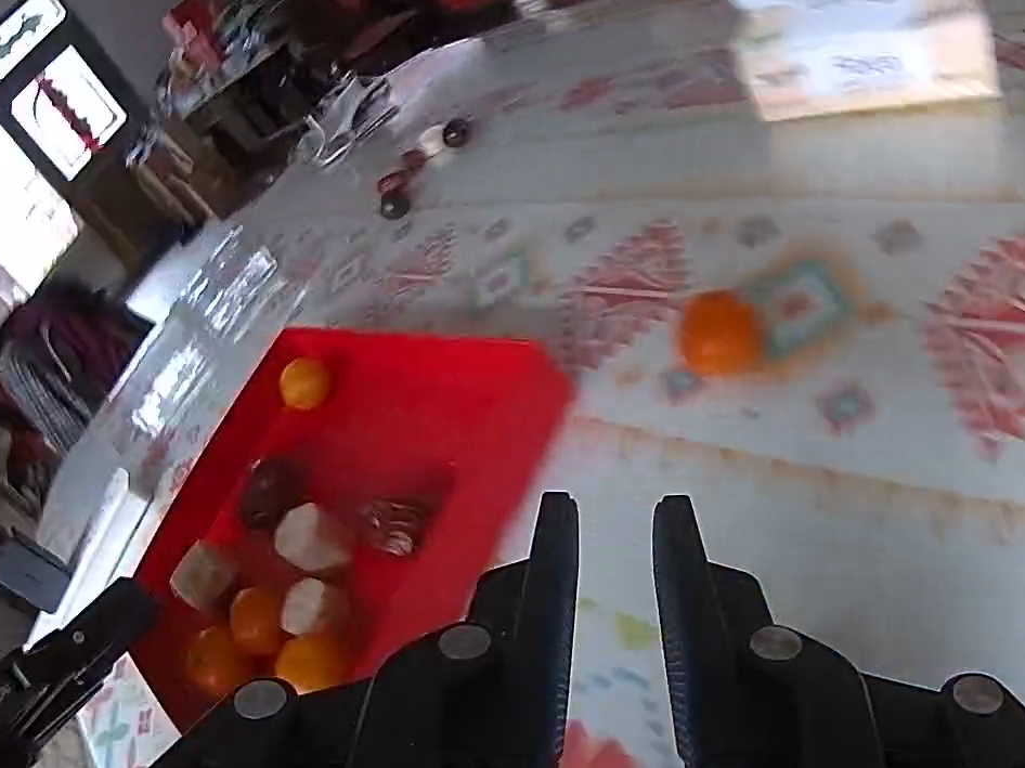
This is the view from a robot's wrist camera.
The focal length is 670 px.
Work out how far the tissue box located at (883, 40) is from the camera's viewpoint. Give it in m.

0.293 m.

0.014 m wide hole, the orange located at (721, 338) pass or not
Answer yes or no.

No.

